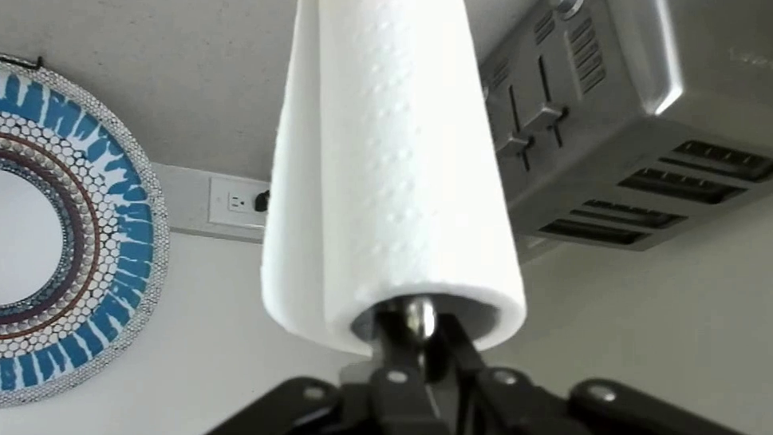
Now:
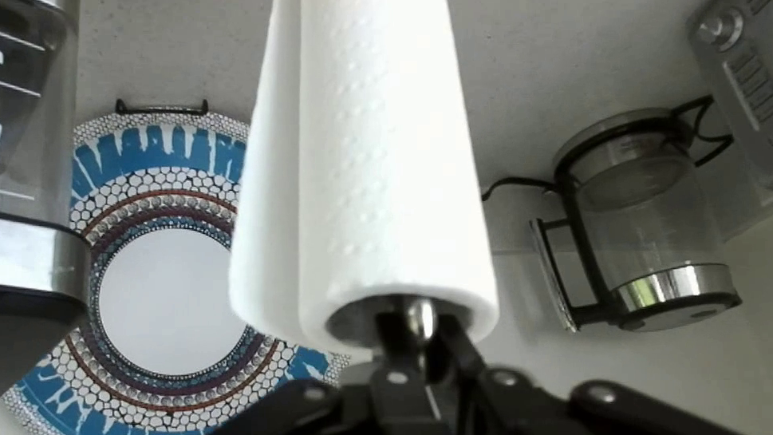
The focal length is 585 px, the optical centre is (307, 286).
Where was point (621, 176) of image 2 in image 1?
hidden
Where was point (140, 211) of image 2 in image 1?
out of view
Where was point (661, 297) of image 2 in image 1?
hidden
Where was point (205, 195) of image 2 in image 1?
[32, 143]
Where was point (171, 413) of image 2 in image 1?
out of view
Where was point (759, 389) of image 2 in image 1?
hidden
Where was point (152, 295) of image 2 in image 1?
out of view
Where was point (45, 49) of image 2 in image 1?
out of view
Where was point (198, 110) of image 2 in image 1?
[33, 64]
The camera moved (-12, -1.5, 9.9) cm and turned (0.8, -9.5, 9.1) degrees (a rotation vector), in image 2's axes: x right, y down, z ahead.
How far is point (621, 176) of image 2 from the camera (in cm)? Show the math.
Match in image 1: hidden, so can't triangulate
Depth by eye ≈ 73.3 cm
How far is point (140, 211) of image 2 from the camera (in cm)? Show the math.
Match in image 1: out of view, so can't triangulate
Depth by eye ≈ 65.0 cm
